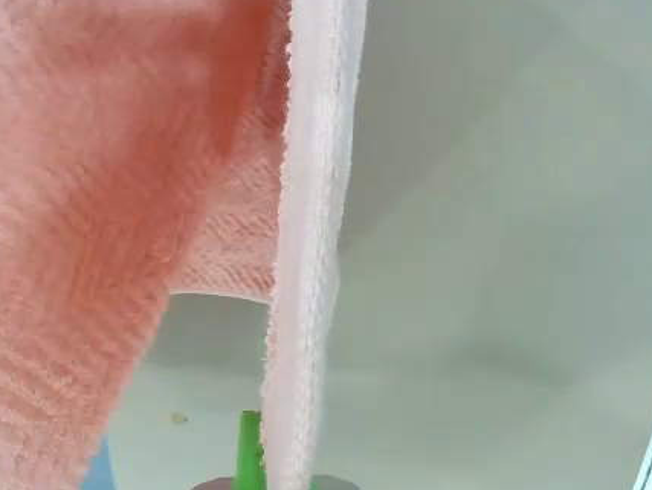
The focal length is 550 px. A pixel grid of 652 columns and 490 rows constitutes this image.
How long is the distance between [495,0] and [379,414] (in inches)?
15.55

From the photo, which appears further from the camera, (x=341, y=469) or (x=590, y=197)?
(x=341, y=469)

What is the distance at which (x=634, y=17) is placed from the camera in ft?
1.308

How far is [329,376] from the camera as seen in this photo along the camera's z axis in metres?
0.526

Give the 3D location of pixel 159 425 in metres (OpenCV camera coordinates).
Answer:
(-0.187, 0.202, 0.582)

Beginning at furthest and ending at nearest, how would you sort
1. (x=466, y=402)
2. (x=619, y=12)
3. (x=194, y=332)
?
(x=194, y=332) → (x=466, y=402) → (x=619, y=12)

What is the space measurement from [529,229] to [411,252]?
0.346ft

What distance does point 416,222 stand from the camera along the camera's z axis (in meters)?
0.478

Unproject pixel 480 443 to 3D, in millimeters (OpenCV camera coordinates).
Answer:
(155, 192, 508)

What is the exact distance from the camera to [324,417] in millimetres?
537

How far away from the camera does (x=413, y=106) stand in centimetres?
45.7

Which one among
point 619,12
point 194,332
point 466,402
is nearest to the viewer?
point 619,12

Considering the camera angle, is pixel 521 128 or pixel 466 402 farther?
pixel 466 402

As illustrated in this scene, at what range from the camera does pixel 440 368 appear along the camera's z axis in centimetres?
50.2

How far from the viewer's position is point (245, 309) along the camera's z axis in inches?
20.73

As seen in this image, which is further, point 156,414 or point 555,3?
point 156,414

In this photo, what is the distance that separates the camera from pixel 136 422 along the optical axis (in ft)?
1.930

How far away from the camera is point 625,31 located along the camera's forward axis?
1.324 ft

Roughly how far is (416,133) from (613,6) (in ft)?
0.696

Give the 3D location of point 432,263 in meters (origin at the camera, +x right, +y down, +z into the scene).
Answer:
(0.094, 0.015, 0.482)

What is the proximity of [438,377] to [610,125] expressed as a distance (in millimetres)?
276

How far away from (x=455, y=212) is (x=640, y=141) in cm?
17.9

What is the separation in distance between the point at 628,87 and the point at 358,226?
0.271 m
